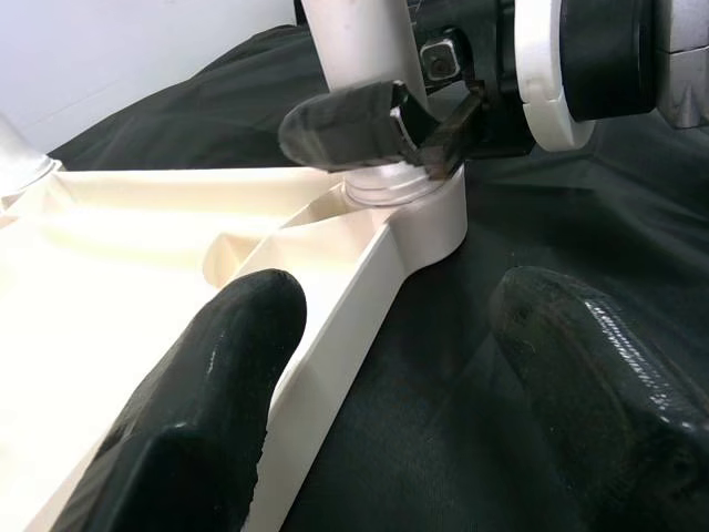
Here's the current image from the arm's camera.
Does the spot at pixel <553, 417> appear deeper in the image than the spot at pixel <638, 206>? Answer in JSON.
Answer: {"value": false}
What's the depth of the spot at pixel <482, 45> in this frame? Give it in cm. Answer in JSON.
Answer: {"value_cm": 15.5}
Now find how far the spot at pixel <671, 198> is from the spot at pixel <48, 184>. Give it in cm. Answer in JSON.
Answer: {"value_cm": 36.6}
